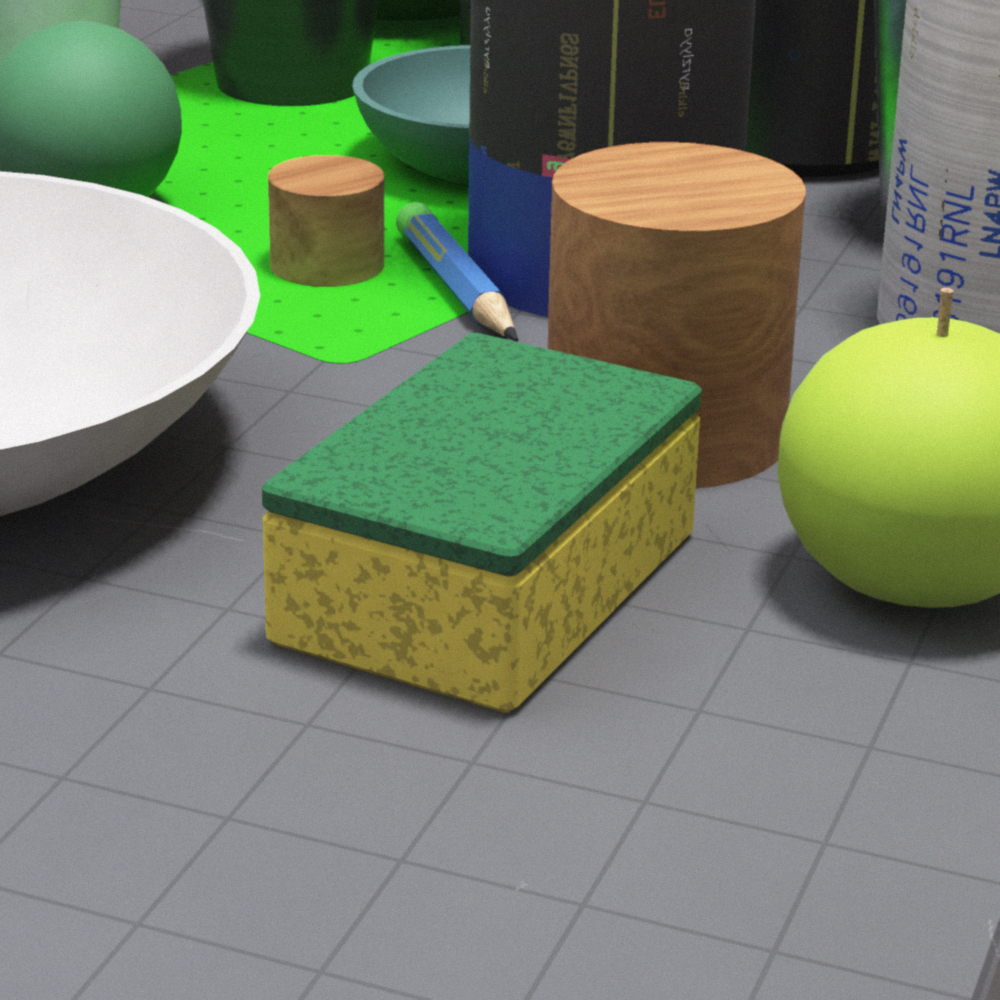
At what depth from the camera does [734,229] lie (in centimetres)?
56.8

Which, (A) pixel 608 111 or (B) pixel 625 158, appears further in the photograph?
(A) pixel 608 111

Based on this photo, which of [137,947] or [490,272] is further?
[490,272]

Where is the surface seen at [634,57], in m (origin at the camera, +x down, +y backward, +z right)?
(-0.113, -0.647, 0.034)

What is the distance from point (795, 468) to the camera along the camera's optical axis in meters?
0.532

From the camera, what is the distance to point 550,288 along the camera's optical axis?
601mm

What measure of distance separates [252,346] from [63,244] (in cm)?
5.5

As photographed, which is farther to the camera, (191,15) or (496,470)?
(191,15)

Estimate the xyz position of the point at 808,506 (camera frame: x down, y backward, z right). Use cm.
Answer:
(0.1, -53.0, 6.5)

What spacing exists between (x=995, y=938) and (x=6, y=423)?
28.2 cm

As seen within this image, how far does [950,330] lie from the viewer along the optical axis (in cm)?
53.2

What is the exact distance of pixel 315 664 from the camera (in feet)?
1.712

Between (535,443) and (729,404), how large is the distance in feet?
0.246

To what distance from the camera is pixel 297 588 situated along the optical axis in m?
0.517

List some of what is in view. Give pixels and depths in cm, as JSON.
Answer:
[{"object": "cylinder", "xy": [326, 220], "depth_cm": 69.1}, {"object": "sponge", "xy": [480, 518], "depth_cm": 50.0}]

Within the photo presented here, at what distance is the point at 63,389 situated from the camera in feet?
2.061

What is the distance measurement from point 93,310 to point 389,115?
0.145 metres

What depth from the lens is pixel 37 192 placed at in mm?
659
